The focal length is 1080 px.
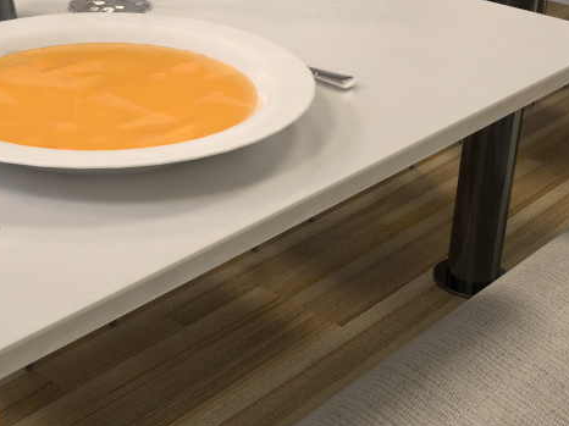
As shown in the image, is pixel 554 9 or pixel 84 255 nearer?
pixel 84 255

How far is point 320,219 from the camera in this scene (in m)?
2.32

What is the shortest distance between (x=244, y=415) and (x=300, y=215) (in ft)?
3.37

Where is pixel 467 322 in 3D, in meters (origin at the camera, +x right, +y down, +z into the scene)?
(0.17, 0.10, 1.04)

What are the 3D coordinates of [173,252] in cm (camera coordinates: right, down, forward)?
(-7, 2, 64)

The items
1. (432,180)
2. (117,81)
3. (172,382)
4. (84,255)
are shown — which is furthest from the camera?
(432,180)

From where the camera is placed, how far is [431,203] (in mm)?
2416

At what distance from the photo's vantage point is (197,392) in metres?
1.77

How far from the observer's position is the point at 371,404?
92cm

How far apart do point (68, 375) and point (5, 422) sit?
15cm

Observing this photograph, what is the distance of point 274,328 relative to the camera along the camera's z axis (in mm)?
1941

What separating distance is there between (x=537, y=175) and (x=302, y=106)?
1.90 m

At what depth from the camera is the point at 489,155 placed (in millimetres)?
1953

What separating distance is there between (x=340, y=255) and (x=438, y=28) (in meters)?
1.16

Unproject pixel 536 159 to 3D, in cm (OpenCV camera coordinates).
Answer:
(61, -13, 265)

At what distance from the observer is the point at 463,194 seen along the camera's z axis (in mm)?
2016

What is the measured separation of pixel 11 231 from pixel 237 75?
27cm

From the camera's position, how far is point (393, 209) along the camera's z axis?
93.7 inches

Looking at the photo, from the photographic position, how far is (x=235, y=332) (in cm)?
192

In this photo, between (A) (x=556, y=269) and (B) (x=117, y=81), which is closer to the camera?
(B) (x=117, y=81)

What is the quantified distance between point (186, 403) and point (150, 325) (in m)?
0.23

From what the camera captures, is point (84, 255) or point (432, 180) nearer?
point (84, 255)

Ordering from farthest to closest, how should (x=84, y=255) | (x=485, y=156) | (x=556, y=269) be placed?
(x=485, y=156) → (x=556, y=269) → (x=84, y=255)
